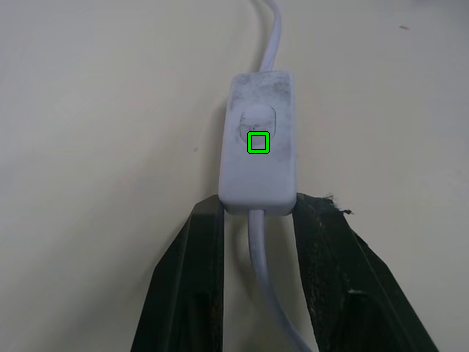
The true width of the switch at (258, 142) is 12mm.
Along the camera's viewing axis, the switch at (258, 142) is 92mm out.
